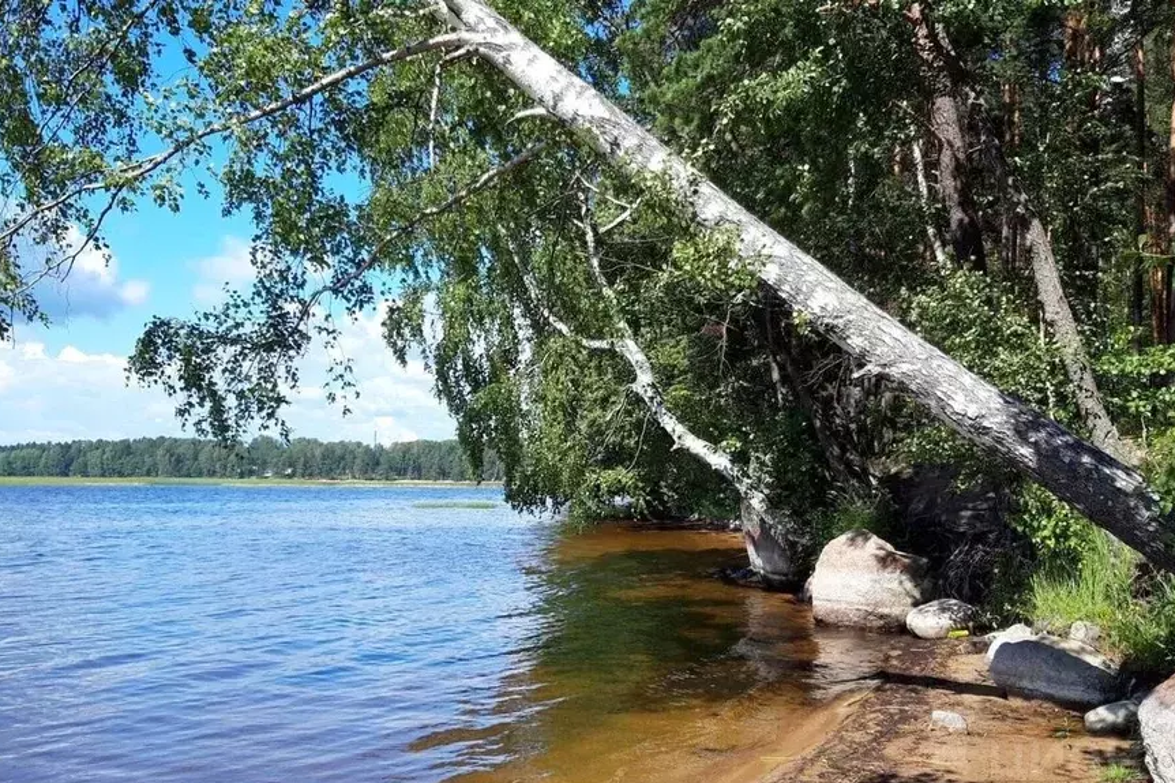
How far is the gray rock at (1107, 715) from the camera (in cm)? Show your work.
Opposite edges: (1083, 718), (1137, 716)
Physical size ≈ 38.7 cm
Apparent size = √((1137 - 1083)² + (718 - 716)²) = 54 px
Focal length ≈ 960 px
Depth = focal length · physical size / apparent size = 960 · 38.7 / 54 = 688.0 cm
